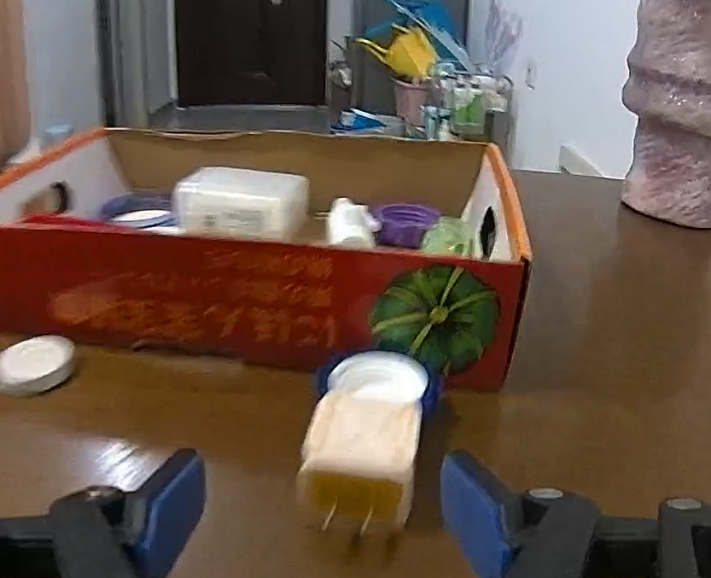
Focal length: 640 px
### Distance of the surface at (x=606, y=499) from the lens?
In camera coordinates, the surface at (x=606, y=499) has a depth of 242 millimetres.

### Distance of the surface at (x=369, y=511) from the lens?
In camera coordinates, the surface at (x=369, y=511) has a depth of 217 millimetres.

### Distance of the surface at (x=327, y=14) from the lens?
In camera coordinates, the surface at (x=327, y=14) has a depth of 4501 millimetres.

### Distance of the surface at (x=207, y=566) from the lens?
In camera coordinates, the surface at (x=207, y=566) has a depth of 206 millimetres.

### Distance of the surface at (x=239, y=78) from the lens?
In camera coordinates, the surface at (x=239, y=78) has a depth of 4702 millimetres.

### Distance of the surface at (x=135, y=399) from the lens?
In camera coordinates, the surface at (x=135, y=399) has a depth of 290 millimetres.

